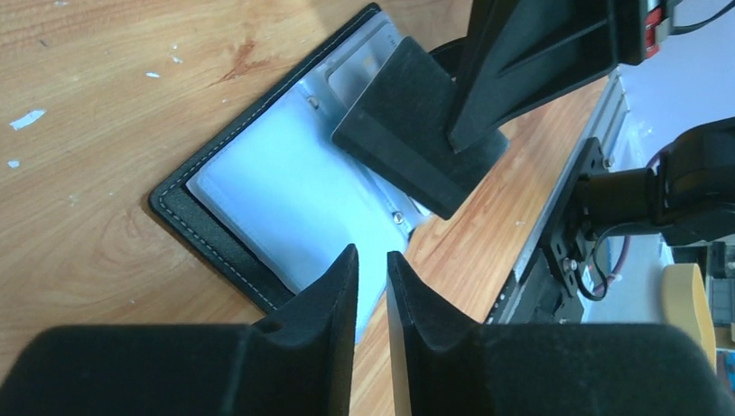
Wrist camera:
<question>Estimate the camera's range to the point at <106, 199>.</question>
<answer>Approx. 4.8 in.</answer>
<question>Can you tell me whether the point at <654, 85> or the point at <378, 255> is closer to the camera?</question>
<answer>The point at <378, 255>.</answer>
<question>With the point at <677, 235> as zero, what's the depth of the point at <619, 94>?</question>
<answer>Approx. 9.8 in.</answer>
